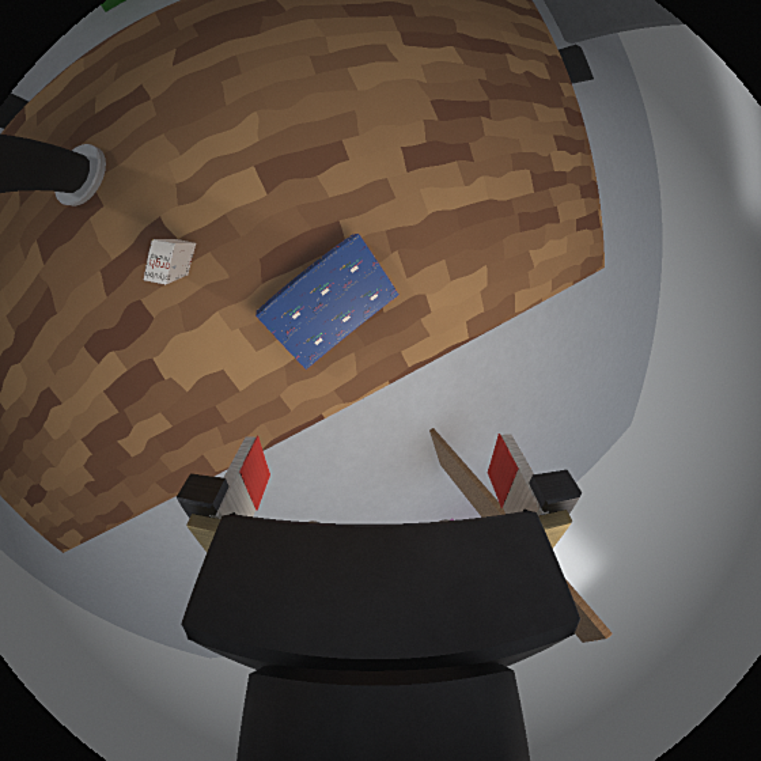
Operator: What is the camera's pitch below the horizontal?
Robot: 56°
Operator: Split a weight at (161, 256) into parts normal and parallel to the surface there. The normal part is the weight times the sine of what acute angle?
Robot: 90°
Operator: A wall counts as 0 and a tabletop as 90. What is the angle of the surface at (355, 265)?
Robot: 90°
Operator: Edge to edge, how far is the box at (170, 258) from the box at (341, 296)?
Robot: 0.11m
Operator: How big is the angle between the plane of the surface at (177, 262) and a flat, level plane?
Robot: 90°
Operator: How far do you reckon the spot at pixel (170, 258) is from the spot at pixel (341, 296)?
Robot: 0.23m
